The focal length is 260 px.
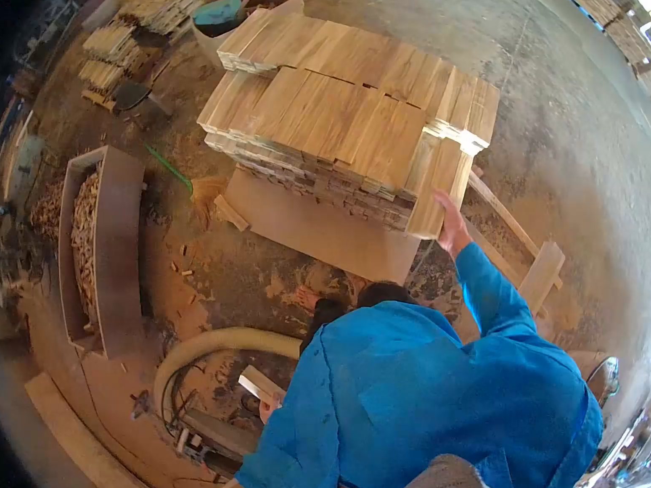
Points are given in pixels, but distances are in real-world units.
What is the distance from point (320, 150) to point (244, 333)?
4.164ft

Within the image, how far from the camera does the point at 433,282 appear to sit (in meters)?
1.477

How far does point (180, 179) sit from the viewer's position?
1526mm

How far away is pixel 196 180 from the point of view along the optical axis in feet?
4.963

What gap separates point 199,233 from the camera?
59.94 inches

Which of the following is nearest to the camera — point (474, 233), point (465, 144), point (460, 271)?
point (460, 271)

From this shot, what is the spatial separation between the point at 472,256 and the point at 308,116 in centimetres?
53.4

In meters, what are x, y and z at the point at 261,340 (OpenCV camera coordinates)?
(-0.404, 0.592, 1.492)

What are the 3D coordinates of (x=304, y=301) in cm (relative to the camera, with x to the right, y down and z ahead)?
(-12.4, 32.8, 146.6)

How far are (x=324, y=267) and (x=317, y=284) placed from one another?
106mm

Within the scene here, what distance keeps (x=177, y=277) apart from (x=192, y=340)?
43.4cm

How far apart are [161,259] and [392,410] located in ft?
5.790

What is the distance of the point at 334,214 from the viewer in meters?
2.446

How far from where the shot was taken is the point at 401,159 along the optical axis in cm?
62.4

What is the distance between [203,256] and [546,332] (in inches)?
99.33

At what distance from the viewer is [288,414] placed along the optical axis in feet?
0.985

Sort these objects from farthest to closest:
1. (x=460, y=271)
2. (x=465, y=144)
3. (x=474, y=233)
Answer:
(x=474, y=233) → (x=465, y=144) → (x=460, y=271)

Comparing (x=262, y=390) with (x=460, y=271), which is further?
(x=262, y=390)

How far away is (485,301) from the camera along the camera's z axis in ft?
1.305

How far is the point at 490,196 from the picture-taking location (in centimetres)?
131.7

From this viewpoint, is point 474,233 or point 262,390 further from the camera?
point 474,233

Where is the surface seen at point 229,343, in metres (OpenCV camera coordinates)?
(-0.630, 0.624, 1.497)

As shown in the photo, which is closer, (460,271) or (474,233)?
(460,271)
